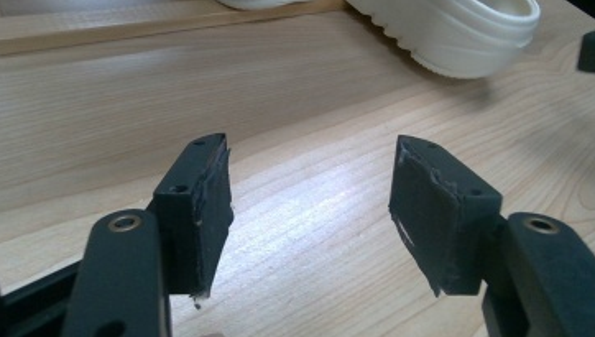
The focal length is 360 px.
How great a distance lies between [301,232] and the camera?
0.567 feet

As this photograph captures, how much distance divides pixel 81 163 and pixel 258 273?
97mm

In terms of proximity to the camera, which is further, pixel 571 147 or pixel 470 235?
pixel 571 147

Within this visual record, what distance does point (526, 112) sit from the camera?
0.948ft

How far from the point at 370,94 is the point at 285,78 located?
0.06 metres

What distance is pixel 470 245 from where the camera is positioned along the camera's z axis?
0.08 meters

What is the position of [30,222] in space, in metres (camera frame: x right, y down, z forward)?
(-0.110, 0.022, 0.143)

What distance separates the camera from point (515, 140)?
263 millimetres

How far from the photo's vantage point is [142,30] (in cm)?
22.3

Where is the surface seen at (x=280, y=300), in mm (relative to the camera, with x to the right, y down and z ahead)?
(-7, 56, 151)

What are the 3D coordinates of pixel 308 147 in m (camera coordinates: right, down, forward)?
(0.006, -0.012, 0.206)

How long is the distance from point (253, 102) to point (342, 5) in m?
0.15

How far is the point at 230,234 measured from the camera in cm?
16.3

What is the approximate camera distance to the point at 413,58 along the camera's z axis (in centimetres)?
29.3

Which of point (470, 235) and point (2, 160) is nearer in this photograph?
point (470, 235)

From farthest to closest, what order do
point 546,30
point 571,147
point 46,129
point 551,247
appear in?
point 546,30 > point 571,147 > point 46,129 > point 551,247

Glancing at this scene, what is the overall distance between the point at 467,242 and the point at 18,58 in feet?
0.76

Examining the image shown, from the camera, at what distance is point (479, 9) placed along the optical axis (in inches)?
8.99

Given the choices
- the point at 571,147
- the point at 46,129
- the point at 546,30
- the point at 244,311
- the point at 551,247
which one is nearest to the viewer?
the point at 551,247

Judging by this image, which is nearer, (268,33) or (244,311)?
(244,311)

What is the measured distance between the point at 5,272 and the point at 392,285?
0.525ft

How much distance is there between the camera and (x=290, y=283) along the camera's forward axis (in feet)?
0.51
